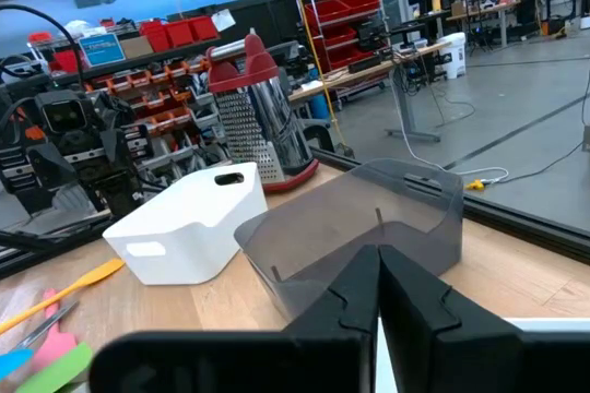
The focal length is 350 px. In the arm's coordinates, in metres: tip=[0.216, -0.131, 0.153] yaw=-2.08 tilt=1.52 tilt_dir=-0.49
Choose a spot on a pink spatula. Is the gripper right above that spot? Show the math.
Pink spatula: at (59, 343)
Spot straight below the gripper: below the picture
Error right in the picture ≈ -0.371 m
Error up in the picture ≈ 0.193 m
Picture right, in the arm's axes = (cos(yaw), sin(yaw)) = (cos(-2.08), sin(-2.08)) = (-0.487, -0.873)
Picture up, in the arm's axes = (-sin(yaw), cos(yaw)) = (0.873, -0.487)
Move = error right * picture right + error up * picture up = -0.371 * (-0.487, -0.873) + 0.193 * (0.873, -0.487) = (0.349, 0.230) m
Goal = tip + move = (0.216, -0.131) + (0.349, 0.230) = (0.565, 0.099) m
Distance to move = sqrt(0.349^2 + 0.230^2) = 0.418 m
Lined up (within 0.02 m)? 0.418 >= 0.02, so no
